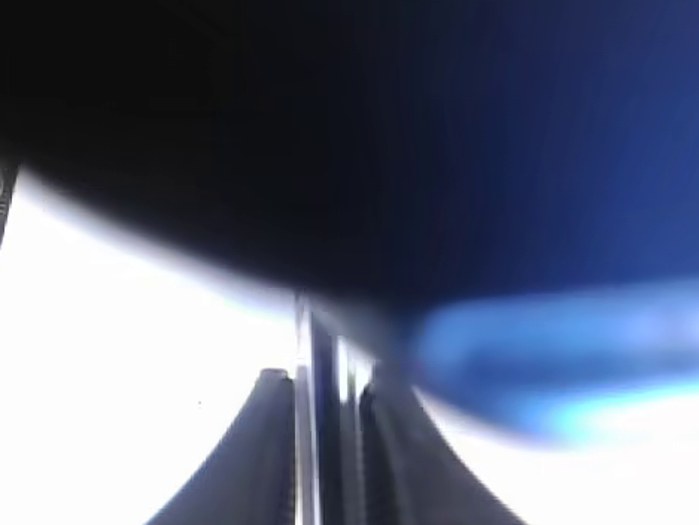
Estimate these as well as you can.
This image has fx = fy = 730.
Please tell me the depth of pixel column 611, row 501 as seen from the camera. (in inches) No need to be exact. Maybe 18 in.
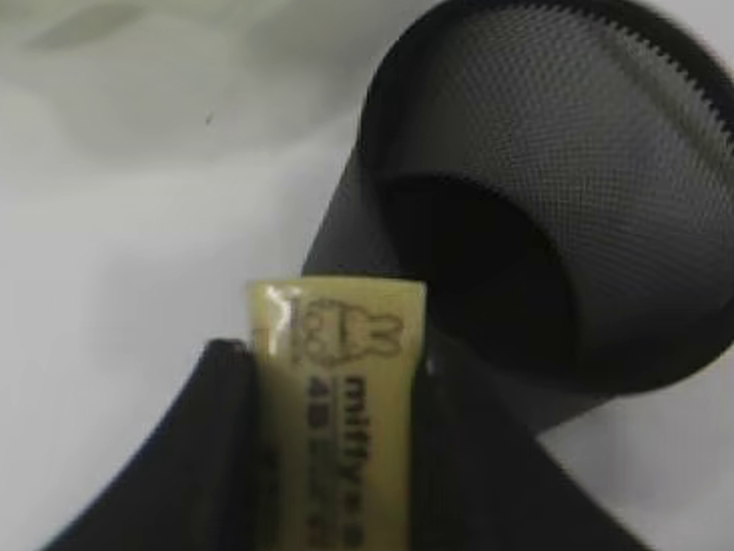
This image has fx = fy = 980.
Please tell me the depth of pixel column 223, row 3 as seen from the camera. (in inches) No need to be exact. Maybe 12 in.
